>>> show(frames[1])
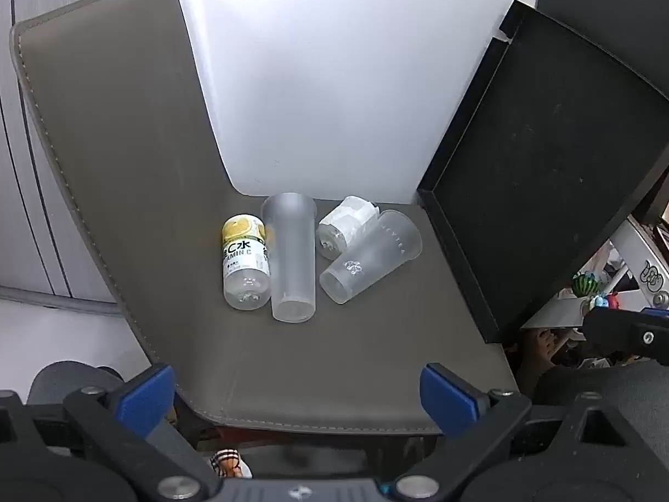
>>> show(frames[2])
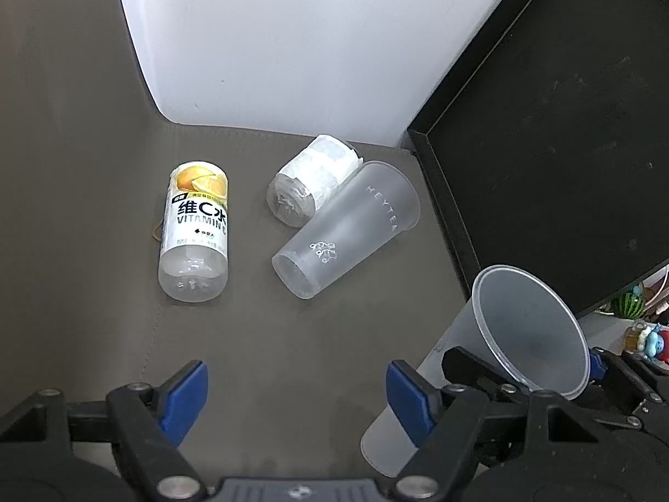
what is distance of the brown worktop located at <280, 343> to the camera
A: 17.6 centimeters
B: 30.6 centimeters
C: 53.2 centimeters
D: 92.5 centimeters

B: 30.6 centimeters

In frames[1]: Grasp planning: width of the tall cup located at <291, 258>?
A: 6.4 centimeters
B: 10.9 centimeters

A: 6.4 centimeters

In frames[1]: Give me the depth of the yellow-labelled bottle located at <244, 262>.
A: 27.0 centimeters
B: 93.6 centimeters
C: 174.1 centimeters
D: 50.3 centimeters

D: 50.3 centimeters

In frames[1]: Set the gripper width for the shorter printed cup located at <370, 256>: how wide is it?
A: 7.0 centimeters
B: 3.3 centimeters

A: 7.0 centimeters

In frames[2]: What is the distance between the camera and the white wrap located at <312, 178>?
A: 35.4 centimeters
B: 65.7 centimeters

A: 35.4 centimeters

